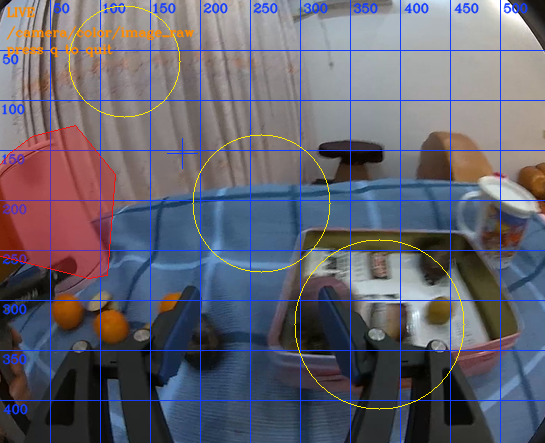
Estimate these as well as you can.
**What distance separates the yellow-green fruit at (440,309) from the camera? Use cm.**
14.3

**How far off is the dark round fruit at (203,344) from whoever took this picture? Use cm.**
14.5

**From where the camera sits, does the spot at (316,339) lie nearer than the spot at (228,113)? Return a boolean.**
True

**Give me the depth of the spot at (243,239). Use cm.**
29.0

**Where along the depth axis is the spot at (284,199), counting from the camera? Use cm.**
30.9

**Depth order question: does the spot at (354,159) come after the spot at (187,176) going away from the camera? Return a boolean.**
True

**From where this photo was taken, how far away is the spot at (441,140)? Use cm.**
98.1

